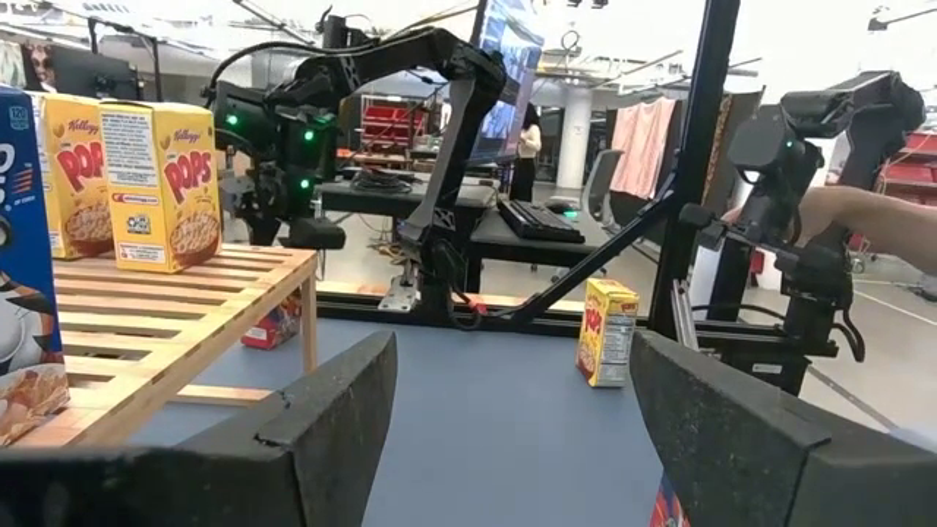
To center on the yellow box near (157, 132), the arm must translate left.
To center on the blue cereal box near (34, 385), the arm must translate left.
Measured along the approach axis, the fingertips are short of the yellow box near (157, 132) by 24 cm.
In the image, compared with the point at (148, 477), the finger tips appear higher.
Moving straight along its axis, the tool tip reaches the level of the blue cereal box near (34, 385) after 5 cm.
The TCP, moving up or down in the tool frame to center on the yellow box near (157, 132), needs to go 3 cm up.
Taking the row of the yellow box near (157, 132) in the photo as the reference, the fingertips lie below it.
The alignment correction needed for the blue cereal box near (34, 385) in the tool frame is 17 cm left and 5 cm down.
